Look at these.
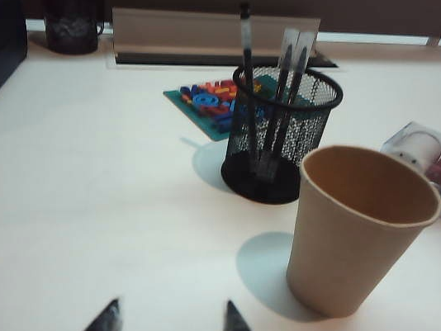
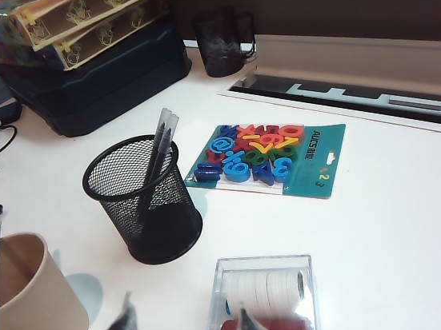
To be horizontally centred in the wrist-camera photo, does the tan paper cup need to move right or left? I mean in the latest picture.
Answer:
Right.
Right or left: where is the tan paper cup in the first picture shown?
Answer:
Right.
